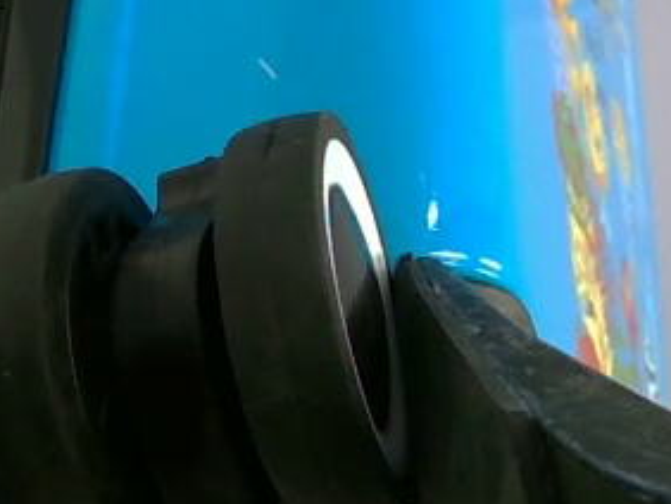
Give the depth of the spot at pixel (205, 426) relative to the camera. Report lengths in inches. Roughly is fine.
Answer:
5
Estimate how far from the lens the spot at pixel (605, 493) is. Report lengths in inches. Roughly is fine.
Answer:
3
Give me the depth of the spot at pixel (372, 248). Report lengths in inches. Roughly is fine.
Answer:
5
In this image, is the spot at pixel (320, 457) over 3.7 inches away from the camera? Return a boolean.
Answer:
True
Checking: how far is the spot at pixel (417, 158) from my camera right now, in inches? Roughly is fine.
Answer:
7
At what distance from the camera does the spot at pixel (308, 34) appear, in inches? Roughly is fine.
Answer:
8
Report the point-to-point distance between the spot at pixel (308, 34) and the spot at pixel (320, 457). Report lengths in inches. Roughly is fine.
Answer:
4
